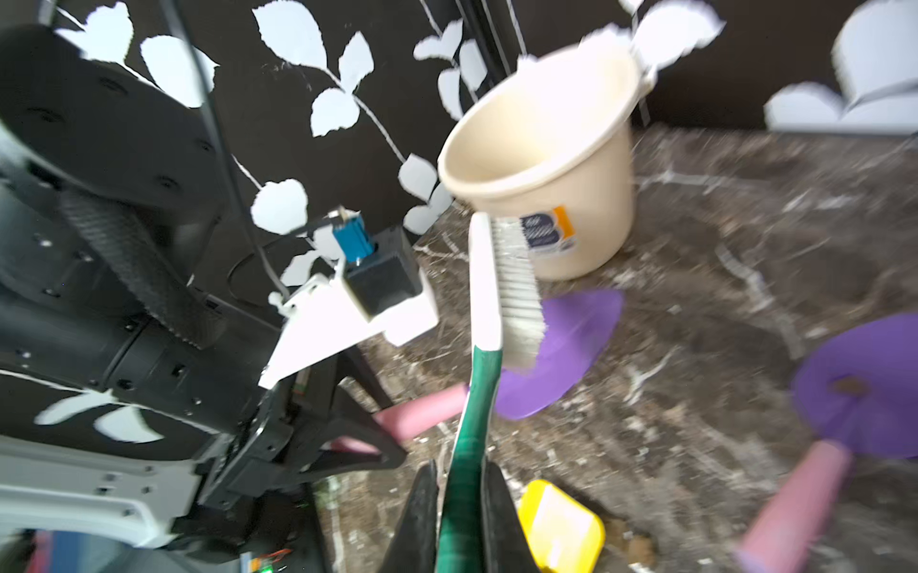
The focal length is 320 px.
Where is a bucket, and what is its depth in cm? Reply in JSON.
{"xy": [572, 165], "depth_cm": 27.0}
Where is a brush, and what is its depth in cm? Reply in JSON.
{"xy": [508, 323], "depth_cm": 12.6}
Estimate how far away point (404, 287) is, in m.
0.15
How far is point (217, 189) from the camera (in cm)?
12.4
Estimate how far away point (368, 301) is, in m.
0.16
